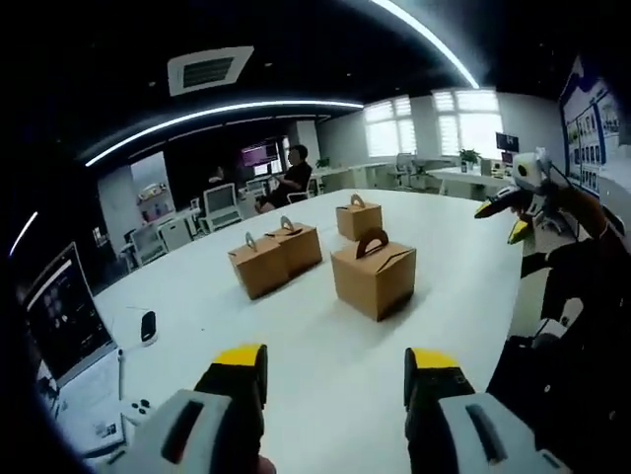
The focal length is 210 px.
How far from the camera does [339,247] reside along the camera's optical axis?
548 mm

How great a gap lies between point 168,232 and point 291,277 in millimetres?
2903

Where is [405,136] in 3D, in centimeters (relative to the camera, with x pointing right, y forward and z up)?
(185.5, 436.7, 290.4)

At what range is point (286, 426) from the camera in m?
0.163

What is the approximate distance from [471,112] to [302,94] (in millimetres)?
3721

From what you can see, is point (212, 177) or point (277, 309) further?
point (212, 177)

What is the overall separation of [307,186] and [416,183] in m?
3.199

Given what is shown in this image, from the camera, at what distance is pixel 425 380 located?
0.230 ft

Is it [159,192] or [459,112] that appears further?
[459,112]

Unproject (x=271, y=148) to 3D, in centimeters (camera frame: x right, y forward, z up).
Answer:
(-95.1, 293.3, 167.4)

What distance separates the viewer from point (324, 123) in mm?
5737

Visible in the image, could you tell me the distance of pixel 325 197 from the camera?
127.7cm

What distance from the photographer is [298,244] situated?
17.45 inches

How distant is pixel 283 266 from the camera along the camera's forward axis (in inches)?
16.48

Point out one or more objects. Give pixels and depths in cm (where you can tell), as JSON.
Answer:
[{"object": "open laptop", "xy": [64, 316]}, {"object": "seated person", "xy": [291, 177], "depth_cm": 253.5}]

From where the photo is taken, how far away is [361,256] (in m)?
0.297

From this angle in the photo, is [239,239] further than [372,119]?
No

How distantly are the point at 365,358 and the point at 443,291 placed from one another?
184 millimetres
